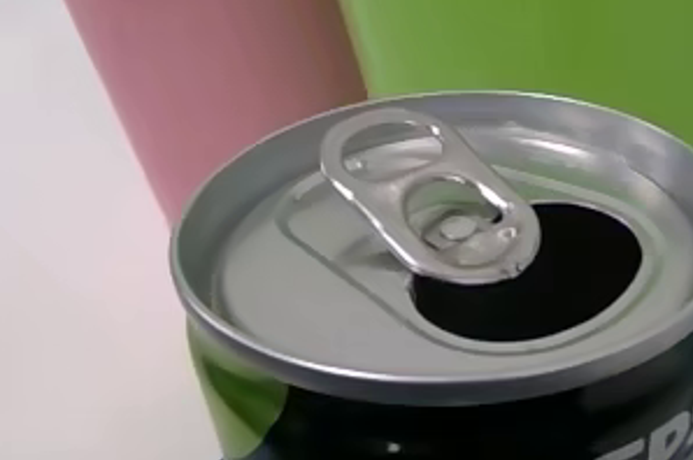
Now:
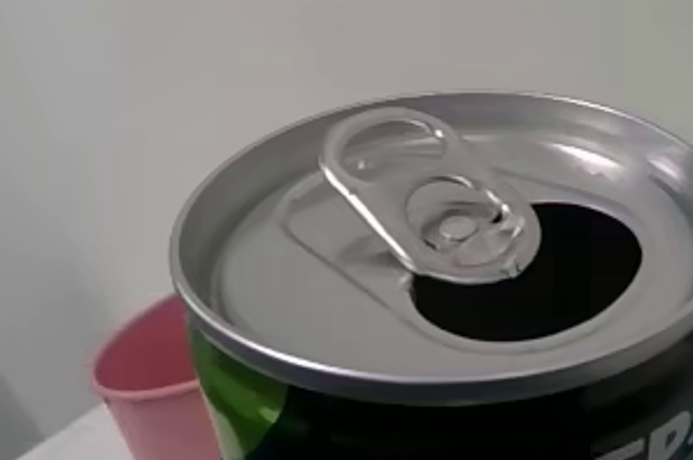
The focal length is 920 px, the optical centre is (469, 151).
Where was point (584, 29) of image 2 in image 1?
out of view
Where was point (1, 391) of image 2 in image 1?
out of view
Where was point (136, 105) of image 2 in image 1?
out of view
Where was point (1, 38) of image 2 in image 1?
out of view
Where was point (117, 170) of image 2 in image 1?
out of view
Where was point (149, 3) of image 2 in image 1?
out of view
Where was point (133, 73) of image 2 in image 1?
out of view
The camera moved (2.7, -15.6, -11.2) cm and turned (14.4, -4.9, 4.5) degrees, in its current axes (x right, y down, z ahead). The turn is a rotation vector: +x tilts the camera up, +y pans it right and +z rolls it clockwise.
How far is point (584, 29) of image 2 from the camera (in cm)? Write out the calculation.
Same point in image 1: out of view, so can't triangulate
Depth by eye: about 48.2 cm
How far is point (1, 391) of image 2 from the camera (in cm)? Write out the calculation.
Same point in image 1: out of view, so can't triangulate
Depth by eye: about 128.1 cm
